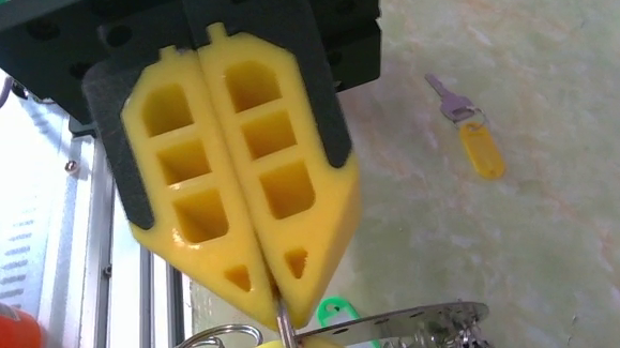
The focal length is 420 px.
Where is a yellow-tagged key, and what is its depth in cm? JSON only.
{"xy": [475, 136], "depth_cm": 30.9}
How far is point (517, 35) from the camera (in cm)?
35.8
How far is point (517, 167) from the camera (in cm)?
29.5
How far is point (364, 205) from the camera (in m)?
0.293
